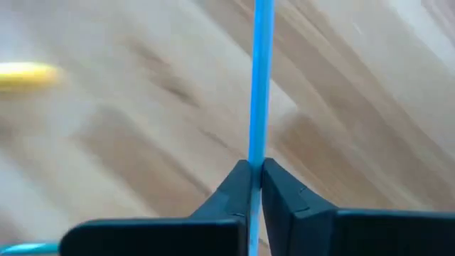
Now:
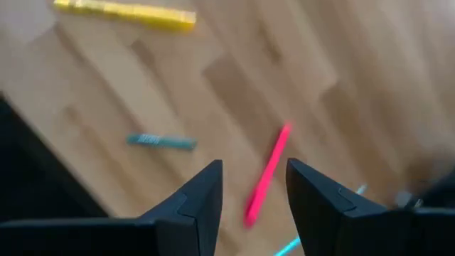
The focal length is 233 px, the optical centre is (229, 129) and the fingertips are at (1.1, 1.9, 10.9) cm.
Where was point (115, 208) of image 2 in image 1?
out of view
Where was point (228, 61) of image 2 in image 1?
[112, 117]
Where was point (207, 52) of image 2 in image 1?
[75, 109]
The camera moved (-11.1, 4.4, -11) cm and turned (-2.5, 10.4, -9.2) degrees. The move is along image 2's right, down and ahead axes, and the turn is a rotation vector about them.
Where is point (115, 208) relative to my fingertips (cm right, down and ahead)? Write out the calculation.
Same point in image 1: out of view, so can't triangulate
Depth: about 27.9 cm
Right of the camera: about -13.8 cm
Down from the camera: about 9.6 cm
From the fingertips = (right, down, depth) - fingertips = (-13.8, 9.6, 27.9) - (1.1, 1.9, 10.9) = (-14.9, 7.7, 17.0) cm
Between the fingers? no
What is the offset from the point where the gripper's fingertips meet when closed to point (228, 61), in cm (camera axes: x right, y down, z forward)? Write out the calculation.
Same point in image 1: (112, 117)
Lens distortion: small
Corrected for the turn = (112, 117) rotated by (2.5, -10.4, 9.2) degrees = (57, 80)
Shift in x = 57 - 228 = -171 px
Pixels from centre = 57 - 229 = -172 px
Depth = (focal length * move right - pixels from centre * move ahead) / shift = (233 * (-11.1) - (-172) * (-11)) / (-171) = (-2586.3 - 1892) / (-171) = -4478.3 / (-171) = 26.2 cm
Right of the camera = (x - centre x) * depth / focal length = (228 - 229) * 26.2 / 233 = -0.1 cm
Down from the camera = (y - centre y) * depth / focal length = (61 - 129) * 26.2 / 233 = -7.6 cm
From the fingertips = (right, down, depth) - fingertips = (-0.1, -7.6, 26.2) - (1.1, 1.9, 10.9) = (-1.2, -9.5, 15.3) cm
Between the fingers? no
